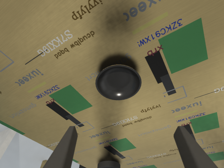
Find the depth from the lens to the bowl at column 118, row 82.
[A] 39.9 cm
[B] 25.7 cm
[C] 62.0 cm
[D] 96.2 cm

B

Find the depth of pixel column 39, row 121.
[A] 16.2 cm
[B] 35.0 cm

B

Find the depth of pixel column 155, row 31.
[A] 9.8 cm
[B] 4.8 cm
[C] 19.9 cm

C

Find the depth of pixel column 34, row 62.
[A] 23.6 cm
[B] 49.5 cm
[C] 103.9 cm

A

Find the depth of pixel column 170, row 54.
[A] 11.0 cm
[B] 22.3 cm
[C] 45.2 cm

B

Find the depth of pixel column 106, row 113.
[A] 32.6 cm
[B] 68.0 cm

A

